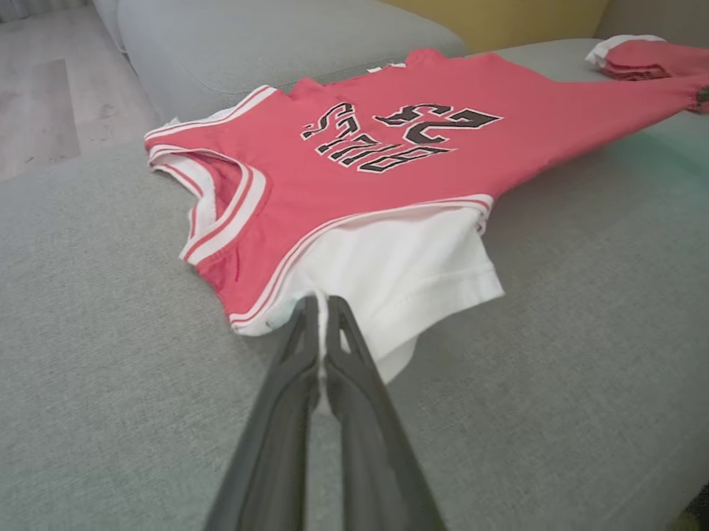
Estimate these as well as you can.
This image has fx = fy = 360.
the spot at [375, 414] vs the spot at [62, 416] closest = the spot at [375, 414]
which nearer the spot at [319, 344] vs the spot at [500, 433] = the spot at [319, 344]
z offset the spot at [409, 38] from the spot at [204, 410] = 51 centimeters
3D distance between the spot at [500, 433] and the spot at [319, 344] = 14 centimeters
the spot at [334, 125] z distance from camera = 34 centimeters
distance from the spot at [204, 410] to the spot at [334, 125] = 27 centimeters
